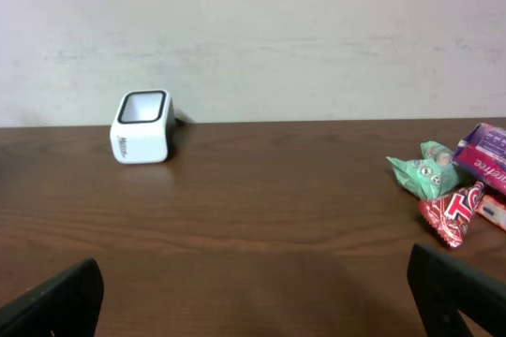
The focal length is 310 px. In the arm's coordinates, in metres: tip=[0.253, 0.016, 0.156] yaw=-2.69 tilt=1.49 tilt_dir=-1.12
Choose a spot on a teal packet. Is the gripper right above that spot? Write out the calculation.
Teal packet: at (429, 176)
Going straight down, the gripper lands: below the picture
Gap right in the picture: about 0.215 m
Gap up in the picture: about 0.248 m
Picture right, in the arm's axes = (cos(yaw), sin(yaw)) = (cos(-2.69), sin(-2.69)) = (-0.900, -0.436)
Picture up, in the arm's axes = (-sin(yaw), cos(yaw)) = (0.436, -0.900)
Move = gap right * picture right + gap up * picture up = 0.215 * (-0.900, -0.436) + 0.248 * (0.436, -0.900) = (-0.085, -0.317) m
New position = tip + move = (0.253, 0.016) + (-0.085, -0.317) = (0.168, -0.301) m
Length of the move = sqrt((-0.085)^2 + (-0.317)^2) = 0.328 m
Lined up (within 0.02 m)? 0.328 >= 0.02, so no
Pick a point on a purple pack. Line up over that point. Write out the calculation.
Purple pack: at (502, 154)
Going straight down, the gripper lands: below the picture
Gap right in the picture: about 0.260 m
Gap up in the picture: about 0.213 m
Picture right, in the arm's axes = (cos(yaw), sin(yaw)) = (cos(-2.69), sin(-2.69)) = (-0.900, -0.436)
Picture up, in the arm's axes = (-sin(yaw), cos(yaw)) = (0.436, -0.900)
Move = gap right * picture right + gap up * picture up = 0.260 * (-0.900, -0.436) + 0.213 * (0.436, -0.900) = (-0.141, -0.305) m
New position = tip + move = (0.253, 0.016) + (-0.141, -0.305) = (0.112, -0.289) m
Length of the move = sqrt((-0.141)^2 + (-0.305)^2) = 0.336 m
Lined up before moving (within 0.02 m)? 0.336 >= 0.02, so no
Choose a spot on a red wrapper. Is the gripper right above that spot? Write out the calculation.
Red wrapper: at (448, 211)
Going straight down, the gripper lands: below the picture
Gap right in the picture: about 0.200 m
Gap up in the picture: about 0.182 m
Picture right, in the arm's axes = (cos(yaw), sin(yaw)) = (cos(-2.69), sin(-2.69)) = (-0.900, -0.436)
Picture up, in the arm's axes = (-sin(yaw), cos(yaw)) = (0.436, -0.900)
Move = gap right * picture right + gap up * picture up = 0.200 * (-0.900, -0.436) + 0.182 * (0.436, -0.900) = (-0.101, -0.251) m
New position = tip + move = (0.253, 0.016) + (-0.101, -0.251) = (0.152, -0.235) m
Length of the move = sqrt((-0.101)^2 + (-0.251)^2) = 0.271 m
Lined up (within 0.02 m)? 0.271 >= 0.02, so no
